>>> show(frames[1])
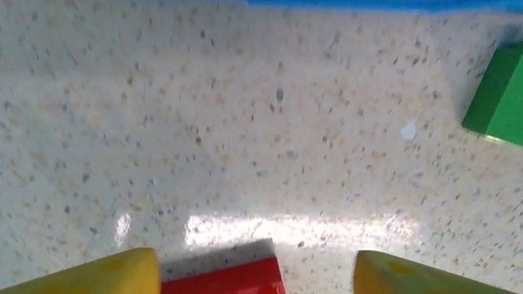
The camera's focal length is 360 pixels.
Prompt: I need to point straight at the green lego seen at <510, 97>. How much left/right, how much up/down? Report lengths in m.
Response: 0.107 m to the right, then 0.021 m up

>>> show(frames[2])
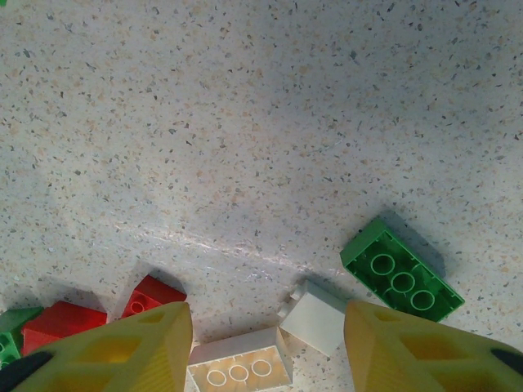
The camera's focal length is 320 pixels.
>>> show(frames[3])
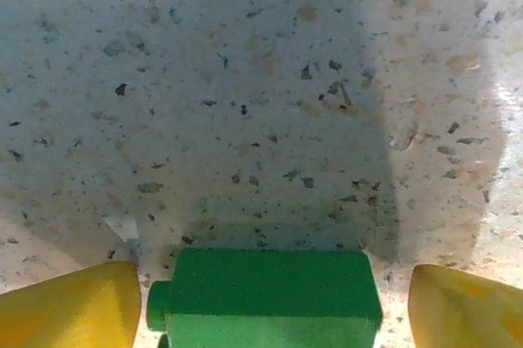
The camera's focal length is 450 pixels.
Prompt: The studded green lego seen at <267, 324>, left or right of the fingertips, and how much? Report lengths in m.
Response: 0.001 m to the left

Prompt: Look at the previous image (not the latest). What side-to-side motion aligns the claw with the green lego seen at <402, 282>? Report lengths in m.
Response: 0.078 m to the right

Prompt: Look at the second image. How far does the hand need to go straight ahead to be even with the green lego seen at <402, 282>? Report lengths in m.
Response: about 0.075 m

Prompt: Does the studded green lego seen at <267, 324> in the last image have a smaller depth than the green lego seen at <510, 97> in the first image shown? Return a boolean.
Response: true

